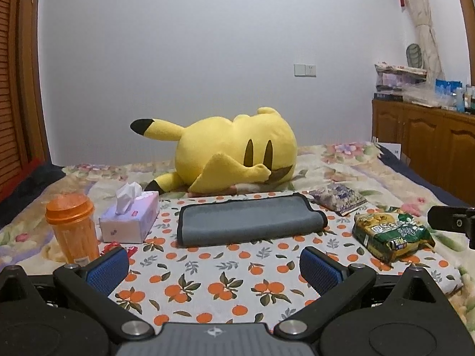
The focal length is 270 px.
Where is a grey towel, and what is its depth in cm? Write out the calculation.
Position in the image: (249, 221)
Endpoints: (177, 227), (323, 212)
Apparent size = √((323 - 177)² + (227 - 212)²) = 147 px
Real size ≈ 30.1 cm
Depth = focal length · real size / apparent size = 270 · 30.1 / 147 = 55.3 cm
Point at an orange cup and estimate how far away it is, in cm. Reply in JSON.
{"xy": [73, 230], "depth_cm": 35.2}
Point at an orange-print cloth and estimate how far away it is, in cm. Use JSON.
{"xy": [214, 283], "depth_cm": 38.6}
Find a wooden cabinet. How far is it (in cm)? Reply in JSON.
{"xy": [439, 151], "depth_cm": 111.2}
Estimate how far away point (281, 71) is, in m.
1.708
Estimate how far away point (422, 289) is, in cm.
7.0
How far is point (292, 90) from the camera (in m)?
1.756
